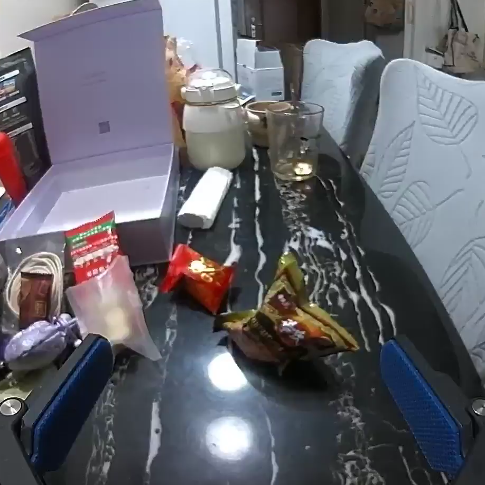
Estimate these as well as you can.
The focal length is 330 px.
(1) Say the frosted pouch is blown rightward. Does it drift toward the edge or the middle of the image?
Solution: the middle
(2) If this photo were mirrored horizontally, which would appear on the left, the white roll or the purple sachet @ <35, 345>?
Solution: the white roll
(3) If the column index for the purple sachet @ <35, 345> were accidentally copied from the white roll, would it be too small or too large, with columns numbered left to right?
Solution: too large
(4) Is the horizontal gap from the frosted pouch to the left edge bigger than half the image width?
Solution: no
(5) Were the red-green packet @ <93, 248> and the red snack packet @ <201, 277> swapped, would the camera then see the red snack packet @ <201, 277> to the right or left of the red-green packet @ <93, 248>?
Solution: left
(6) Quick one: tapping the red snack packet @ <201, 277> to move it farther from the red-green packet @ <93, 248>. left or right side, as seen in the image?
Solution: left
